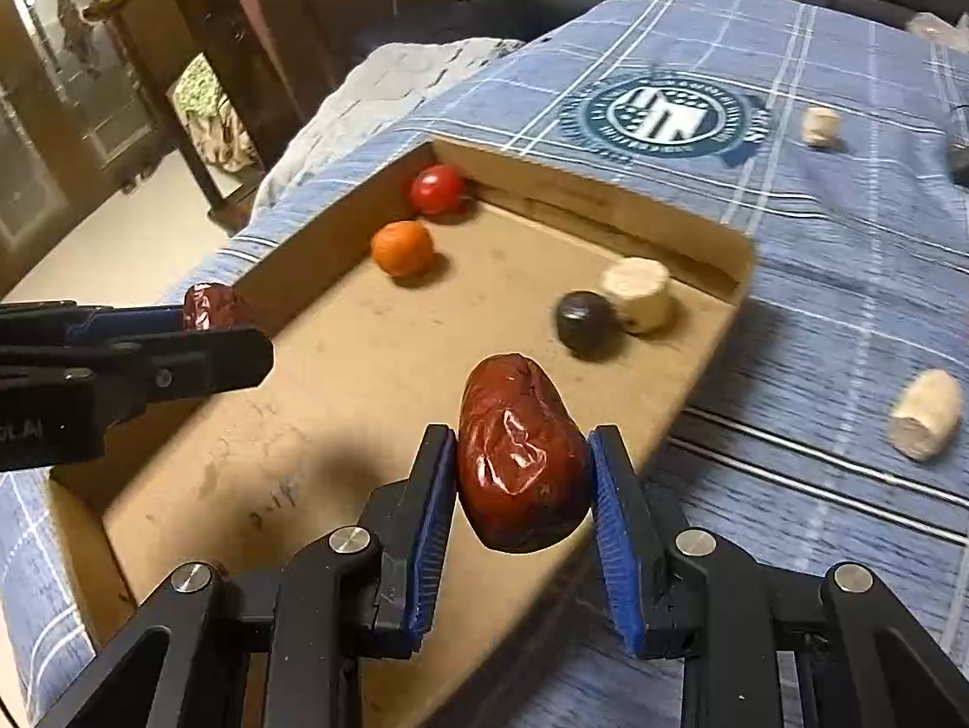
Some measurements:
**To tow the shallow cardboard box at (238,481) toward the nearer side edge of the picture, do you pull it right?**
no

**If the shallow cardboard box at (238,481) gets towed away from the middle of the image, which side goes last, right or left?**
right

